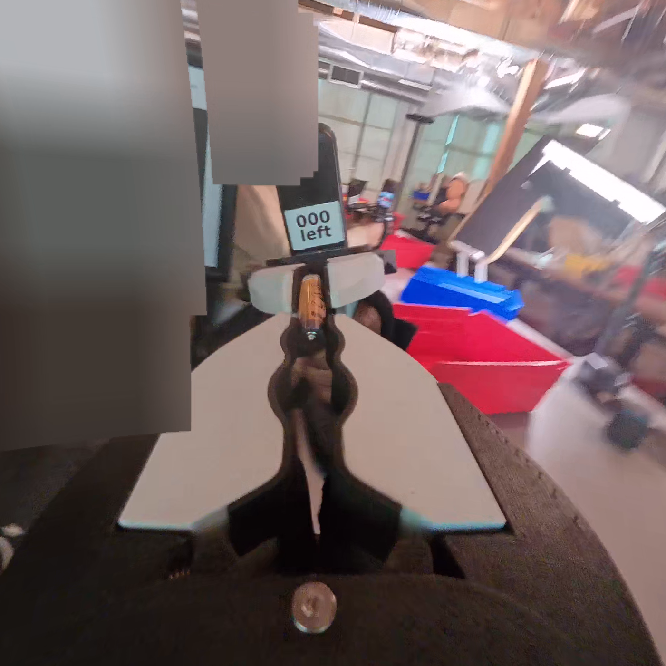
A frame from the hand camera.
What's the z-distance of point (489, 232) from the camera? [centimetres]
The depth is 132.4 centimetres.
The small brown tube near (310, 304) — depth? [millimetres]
It's roughly 142 millimetres from the lens.
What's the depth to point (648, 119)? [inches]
Approximately 203.0 inches.
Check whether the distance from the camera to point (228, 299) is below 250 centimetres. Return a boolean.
true
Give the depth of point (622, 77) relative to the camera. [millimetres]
That's 4480 millimetres.
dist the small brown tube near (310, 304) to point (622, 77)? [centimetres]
Just about 604.8 centimetres.
